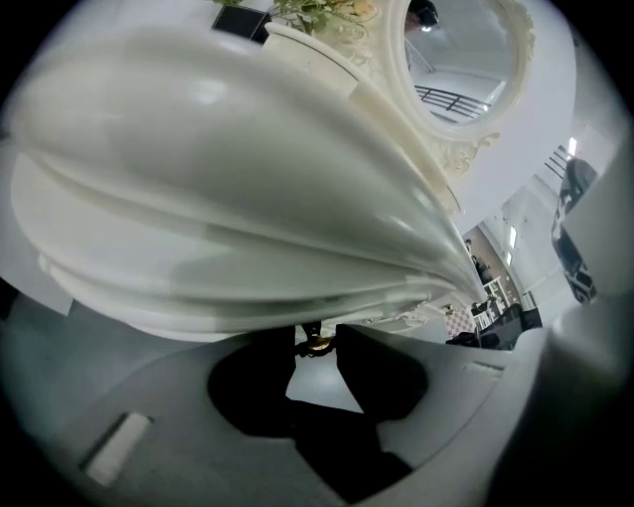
point (387, 122) observed depth: 25.0 centimetres
point (437, 185) observed depth: 36.8 centimetres
point (438, 182) observed depth: 36.2 centimetres
